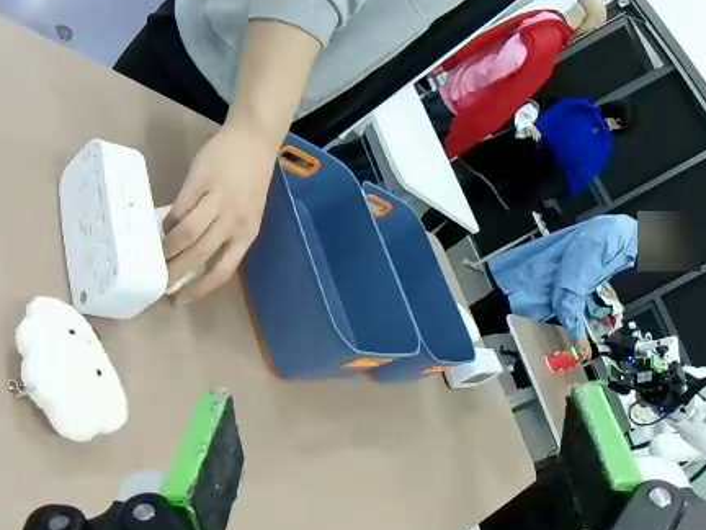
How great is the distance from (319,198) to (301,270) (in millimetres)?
260

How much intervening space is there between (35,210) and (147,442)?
0.667 ft

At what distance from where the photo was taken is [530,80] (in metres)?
2.519

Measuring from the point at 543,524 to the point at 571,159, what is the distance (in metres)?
1.876

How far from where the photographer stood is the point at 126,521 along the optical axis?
9.3cm

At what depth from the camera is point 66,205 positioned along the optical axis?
1.469ft

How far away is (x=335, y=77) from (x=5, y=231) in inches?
20.09

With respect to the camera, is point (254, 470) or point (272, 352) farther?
point (272, 352)

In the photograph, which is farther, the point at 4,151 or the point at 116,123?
the point at 116,123

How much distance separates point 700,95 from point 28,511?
15.888 ft

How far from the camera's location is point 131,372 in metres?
0.450

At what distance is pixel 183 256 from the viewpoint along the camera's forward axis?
487mm

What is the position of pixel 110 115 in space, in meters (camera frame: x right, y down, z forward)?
(-0.250, -0.149, 0.559)

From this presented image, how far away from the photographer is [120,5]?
2.172 meters

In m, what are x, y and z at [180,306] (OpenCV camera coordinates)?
(-0.160, 0.039, 0.535)

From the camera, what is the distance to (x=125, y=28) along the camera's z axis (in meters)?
2.143

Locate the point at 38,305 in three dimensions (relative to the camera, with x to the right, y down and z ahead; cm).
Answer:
(-21.6, 2.9, 36.8)

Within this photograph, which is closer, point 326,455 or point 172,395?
point 172,395

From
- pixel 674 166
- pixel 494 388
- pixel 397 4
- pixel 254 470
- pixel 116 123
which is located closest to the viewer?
pixel 254 470

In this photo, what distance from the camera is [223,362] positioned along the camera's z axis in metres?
0.550

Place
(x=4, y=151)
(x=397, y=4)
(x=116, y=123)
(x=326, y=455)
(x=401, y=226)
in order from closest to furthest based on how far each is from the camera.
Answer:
(x=4, y=151)
(x=116, y=123)
(x=326, y=455)
(x=397, y=4)
(x=401, y=226)

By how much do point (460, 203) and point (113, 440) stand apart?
1.454 m

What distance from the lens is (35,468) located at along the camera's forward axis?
337mm
